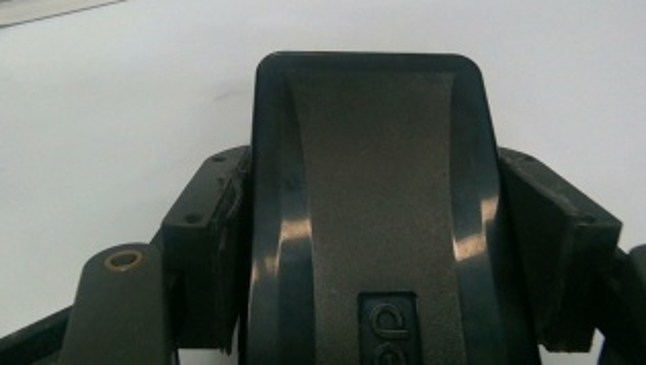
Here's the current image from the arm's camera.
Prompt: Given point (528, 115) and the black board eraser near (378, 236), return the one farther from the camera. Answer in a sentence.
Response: Depth comparison of point (528, 115) and the black board eraser near (378, 236): the farther is point (528, 115).

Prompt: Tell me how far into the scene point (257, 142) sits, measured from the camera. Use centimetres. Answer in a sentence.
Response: The distance from the camera to point (257, 142) is 8.5 centimetres.

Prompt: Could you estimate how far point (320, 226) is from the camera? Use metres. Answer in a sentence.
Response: The distance between the lens and point (320, 226) is 0.076 metres.

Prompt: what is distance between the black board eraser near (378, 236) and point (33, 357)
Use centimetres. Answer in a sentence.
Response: Between the black board eraser near (378, 236) and point (33, 357), the distance is 5.4 centimetres.

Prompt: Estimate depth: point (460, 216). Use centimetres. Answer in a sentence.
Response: The range from the camera to point (460, 216) is 7.8 centimetres.

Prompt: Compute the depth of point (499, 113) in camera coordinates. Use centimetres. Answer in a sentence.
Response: Point (499, 113) lies at roughly 13.1 centimetres from the camera.

